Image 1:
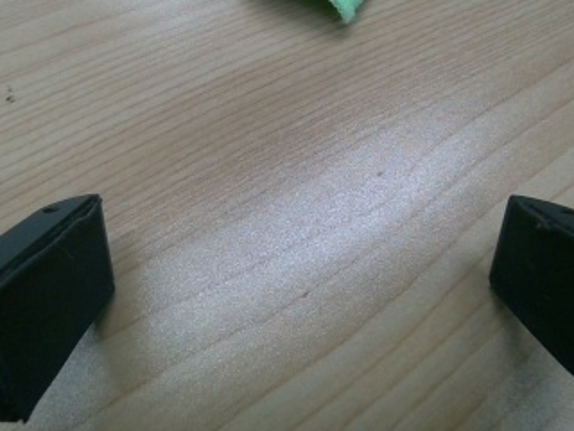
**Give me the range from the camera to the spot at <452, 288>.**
97 mm.

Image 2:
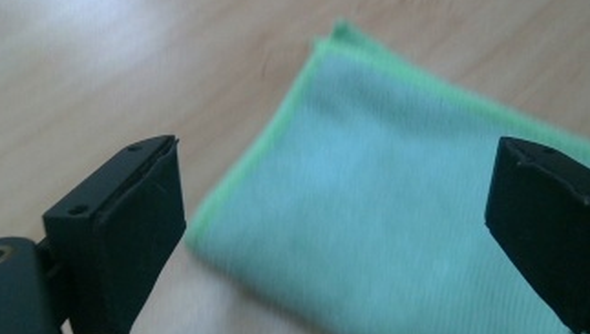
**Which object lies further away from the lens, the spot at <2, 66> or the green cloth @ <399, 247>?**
The spot at <2, 66>.

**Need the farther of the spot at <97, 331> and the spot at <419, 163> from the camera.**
The spot at <419, 163>.

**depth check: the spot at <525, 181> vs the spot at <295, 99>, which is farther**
The spot at <295, 99>.

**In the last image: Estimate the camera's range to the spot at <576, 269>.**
71 mm.

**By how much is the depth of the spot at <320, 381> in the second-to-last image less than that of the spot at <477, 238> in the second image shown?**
67 mm.

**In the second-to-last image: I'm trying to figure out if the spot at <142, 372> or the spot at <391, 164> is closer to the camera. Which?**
The spot at <142, 372>.

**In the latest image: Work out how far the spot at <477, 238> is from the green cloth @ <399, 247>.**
32 mm.

